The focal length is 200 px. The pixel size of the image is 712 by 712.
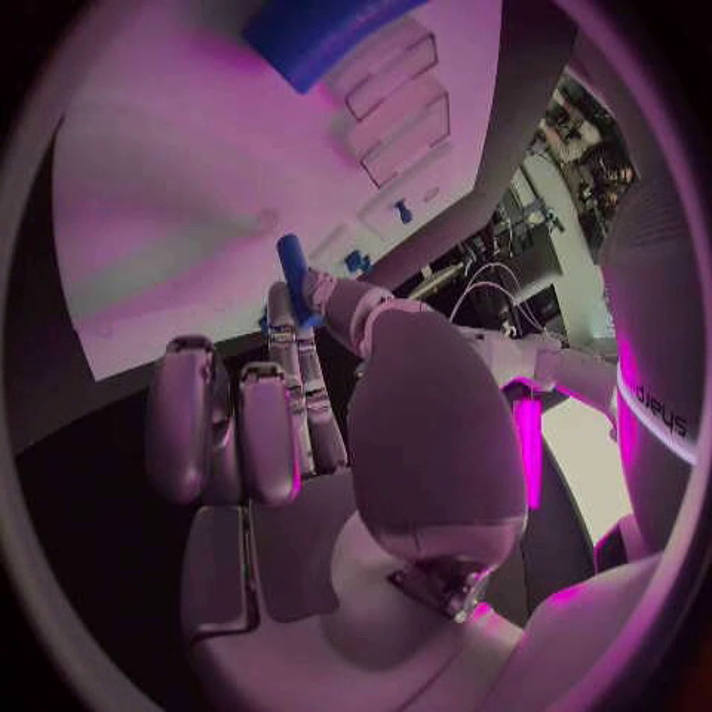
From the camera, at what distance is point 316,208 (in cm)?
15.3

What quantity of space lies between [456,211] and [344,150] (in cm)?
31.0

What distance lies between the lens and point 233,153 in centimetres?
7.3

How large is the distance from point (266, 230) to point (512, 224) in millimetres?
1616

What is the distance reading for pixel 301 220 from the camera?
6.19 inches

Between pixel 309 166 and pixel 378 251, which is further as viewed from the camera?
pixel 378 251

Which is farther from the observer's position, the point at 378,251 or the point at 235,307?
the point at 378,251

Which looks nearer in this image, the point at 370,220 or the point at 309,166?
the point at 309,166

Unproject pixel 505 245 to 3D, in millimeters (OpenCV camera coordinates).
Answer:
(1142, -656, 1133)

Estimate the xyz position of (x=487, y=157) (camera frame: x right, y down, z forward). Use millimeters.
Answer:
(186, -217, 183)

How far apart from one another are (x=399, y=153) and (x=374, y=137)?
0.078ft

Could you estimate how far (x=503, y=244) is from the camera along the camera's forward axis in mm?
1142

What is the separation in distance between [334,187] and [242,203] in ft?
0.245

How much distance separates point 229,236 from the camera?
0.121 m

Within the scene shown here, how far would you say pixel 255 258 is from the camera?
0.537 ft

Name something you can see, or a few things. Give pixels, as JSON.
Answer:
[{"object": "short blue cylinder", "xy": [295, 276]}]

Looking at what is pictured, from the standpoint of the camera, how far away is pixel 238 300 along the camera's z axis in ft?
0.663

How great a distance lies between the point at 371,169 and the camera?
11.6 centimetres
